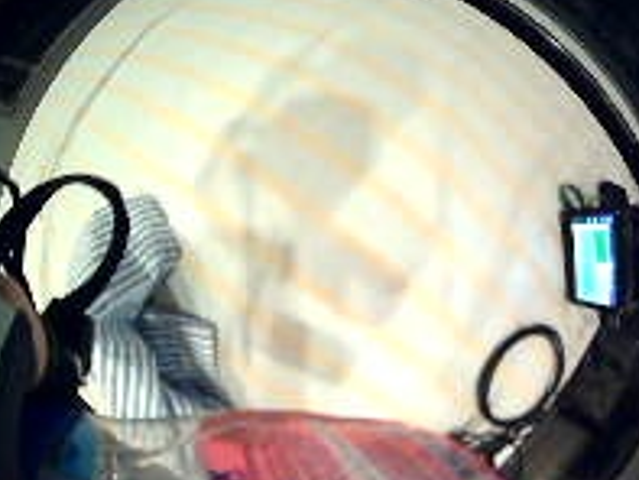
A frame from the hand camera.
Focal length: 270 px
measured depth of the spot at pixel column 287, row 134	284 millimetres.
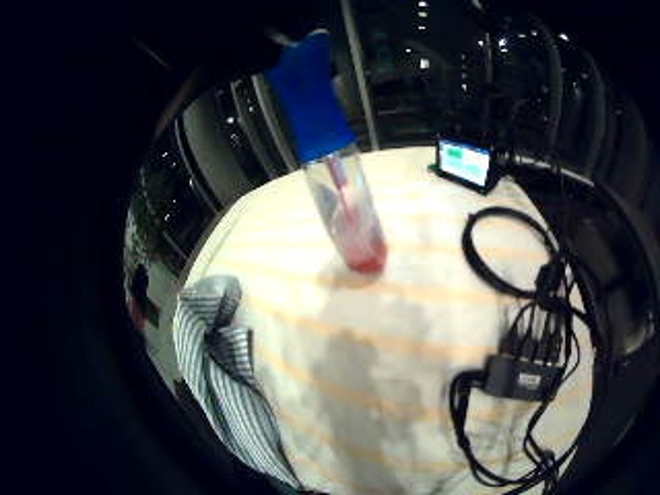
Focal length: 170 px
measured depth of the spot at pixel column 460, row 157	253 millimetres.
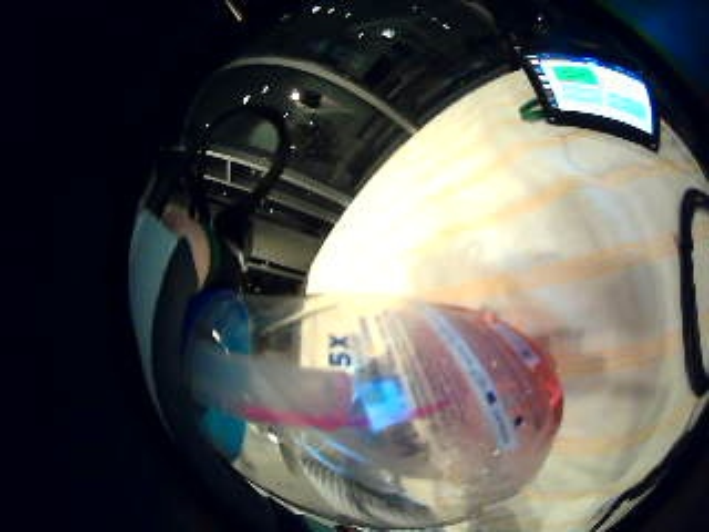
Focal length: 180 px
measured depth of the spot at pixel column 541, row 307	107 millimetres.
